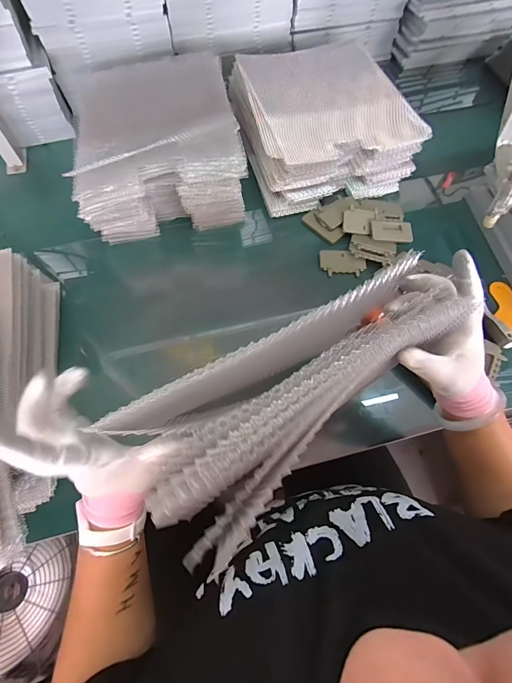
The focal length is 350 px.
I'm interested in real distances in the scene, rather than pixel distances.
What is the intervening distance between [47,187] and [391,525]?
2.939ft

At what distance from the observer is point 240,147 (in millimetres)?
570

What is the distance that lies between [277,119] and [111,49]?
0.400m

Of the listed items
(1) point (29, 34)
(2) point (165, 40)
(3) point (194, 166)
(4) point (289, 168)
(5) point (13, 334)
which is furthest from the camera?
(2) point (165, 40)

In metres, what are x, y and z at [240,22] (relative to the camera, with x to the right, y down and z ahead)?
(-0.033, -0.699, 0.759)

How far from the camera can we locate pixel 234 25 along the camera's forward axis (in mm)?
760

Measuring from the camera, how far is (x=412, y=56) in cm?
85.9

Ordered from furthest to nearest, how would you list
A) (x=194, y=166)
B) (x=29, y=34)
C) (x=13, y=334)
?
(x=29, y=34) > (x=194, y=166) > (x=13, y=334)

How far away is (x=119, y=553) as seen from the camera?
333 millimetres

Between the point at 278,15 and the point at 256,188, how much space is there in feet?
1.313

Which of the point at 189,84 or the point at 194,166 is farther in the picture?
the point at 189,84

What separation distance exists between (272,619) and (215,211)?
0.615 metres

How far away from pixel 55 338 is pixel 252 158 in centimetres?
52.9

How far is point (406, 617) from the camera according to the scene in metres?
0.230

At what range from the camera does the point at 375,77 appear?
693mm

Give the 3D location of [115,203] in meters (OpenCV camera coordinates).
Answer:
(-0.231, -0.225, 0.567)

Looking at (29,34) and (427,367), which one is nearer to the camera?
(427,367)

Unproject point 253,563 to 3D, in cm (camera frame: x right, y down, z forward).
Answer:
(-0.2, 18.6, 29.1)

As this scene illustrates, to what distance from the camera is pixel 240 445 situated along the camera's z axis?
254mm

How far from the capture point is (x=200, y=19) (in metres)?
0.731

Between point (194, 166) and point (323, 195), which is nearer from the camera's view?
point (194, 166)

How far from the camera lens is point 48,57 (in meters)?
0.695

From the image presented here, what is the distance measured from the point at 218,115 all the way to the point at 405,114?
0.337 m
